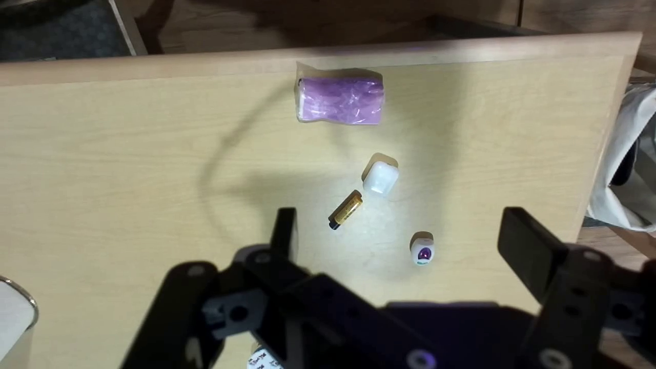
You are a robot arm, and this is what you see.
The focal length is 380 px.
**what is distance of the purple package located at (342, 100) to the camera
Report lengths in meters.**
0.494 meters

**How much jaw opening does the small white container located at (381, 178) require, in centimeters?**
4.3 centimeters

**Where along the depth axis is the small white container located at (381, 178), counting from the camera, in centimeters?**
56.2 centimeters

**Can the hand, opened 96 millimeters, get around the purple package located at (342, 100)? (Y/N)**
Y

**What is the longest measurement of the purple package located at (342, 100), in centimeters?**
11.5 centimeters

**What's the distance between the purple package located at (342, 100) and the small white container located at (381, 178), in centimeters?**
13.6 centimeters

